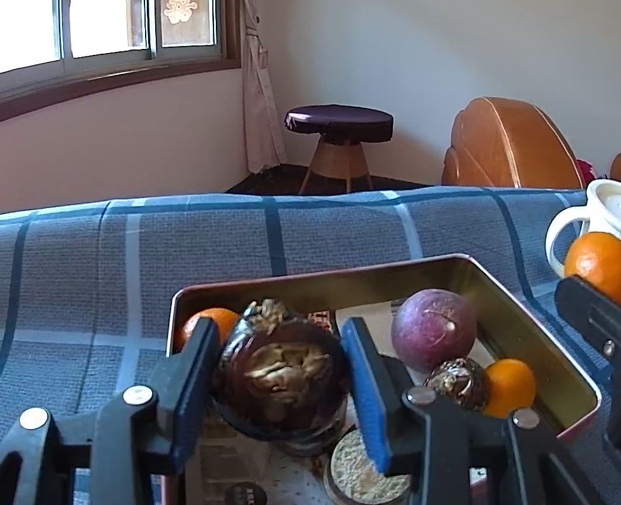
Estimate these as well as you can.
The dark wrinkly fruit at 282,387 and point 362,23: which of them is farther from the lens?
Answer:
Point 362,23.
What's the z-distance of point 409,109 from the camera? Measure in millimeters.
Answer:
Around 2154 mm.
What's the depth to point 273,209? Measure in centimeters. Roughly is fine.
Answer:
Around 27 cm.
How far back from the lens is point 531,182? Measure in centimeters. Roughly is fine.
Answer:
Around 92 cm.
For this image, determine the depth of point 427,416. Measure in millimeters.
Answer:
Around 74 mm.
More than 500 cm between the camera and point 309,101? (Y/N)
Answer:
N.
